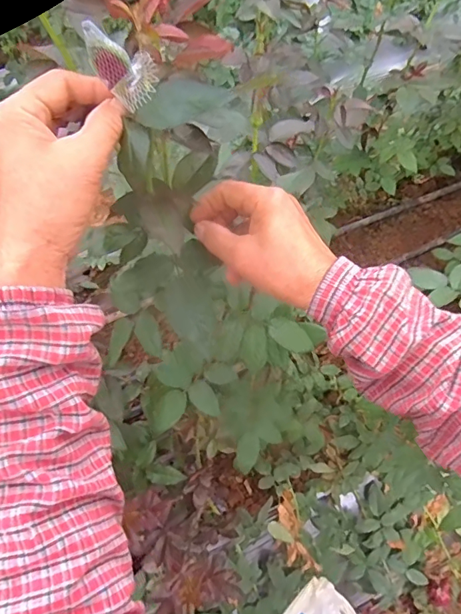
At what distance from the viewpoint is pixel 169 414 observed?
2.206 feet

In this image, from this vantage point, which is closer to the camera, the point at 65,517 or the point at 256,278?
the point at 65,517

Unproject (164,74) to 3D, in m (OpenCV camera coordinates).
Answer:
(-0.043, -0.152, 0.311)

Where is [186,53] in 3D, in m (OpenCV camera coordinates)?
(-0.029, -0.163, 0.305)

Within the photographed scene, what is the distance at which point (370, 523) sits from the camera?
3.334 ft

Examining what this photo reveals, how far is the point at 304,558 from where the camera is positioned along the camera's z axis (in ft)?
3.140

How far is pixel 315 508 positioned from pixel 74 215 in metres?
0.919

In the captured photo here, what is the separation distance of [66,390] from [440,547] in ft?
3.586

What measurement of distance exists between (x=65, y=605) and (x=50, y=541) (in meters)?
0.033

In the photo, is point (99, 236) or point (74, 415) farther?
point (99, 236)

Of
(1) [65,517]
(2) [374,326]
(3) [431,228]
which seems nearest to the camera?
(1) [65,517]

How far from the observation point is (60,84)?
0.305 m

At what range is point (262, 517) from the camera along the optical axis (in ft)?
3.121

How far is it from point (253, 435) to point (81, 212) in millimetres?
578

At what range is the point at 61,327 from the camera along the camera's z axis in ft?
0.874

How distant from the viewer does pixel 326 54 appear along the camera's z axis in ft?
3.046

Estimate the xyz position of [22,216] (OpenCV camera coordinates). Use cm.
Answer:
(-12.0, -5.2, 27.2)

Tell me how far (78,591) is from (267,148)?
450 millimetres

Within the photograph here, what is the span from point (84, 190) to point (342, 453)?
899 millimetres

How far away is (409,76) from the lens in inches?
34.52

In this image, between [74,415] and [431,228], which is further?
[431,228]

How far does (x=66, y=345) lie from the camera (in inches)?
10.59

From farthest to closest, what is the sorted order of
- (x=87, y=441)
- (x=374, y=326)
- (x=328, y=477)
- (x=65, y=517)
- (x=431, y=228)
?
(x=431, y=228) → (x=328, y=477) → (x=374, y=326) → (x=87, y=441) → (x=65, y=517)
